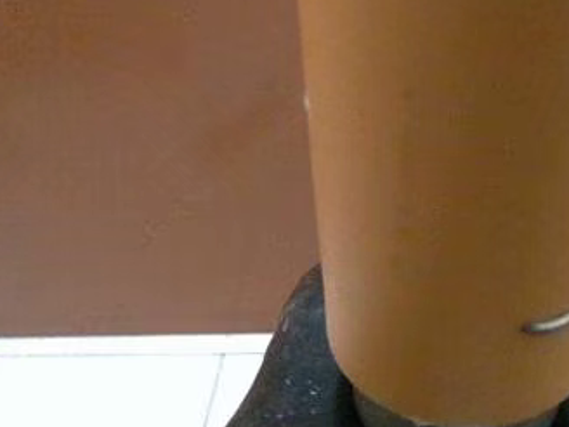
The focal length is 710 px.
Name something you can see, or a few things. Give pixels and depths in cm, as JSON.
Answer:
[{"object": "broom handle", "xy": [503, 120], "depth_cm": 5.0}]

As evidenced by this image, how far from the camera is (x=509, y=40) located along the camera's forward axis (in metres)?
0.047

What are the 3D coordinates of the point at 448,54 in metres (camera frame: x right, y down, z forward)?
(0.011, -0.011, 0.049)

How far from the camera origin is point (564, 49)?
0.047 metres

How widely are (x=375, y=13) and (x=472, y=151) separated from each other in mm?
12

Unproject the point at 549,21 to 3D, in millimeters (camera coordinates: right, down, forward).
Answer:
(17, -13, 46)

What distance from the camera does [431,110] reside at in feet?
0.170

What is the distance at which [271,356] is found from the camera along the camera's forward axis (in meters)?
0.074

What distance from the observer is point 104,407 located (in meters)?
1.028

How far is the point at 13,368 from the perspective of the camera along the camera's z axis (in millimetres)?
1124

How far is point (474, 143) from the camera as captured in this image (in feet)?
0.171

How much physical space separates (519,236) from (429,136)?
0.039 feet

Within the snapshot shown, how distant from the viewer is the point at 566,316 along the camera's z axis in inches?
2.34
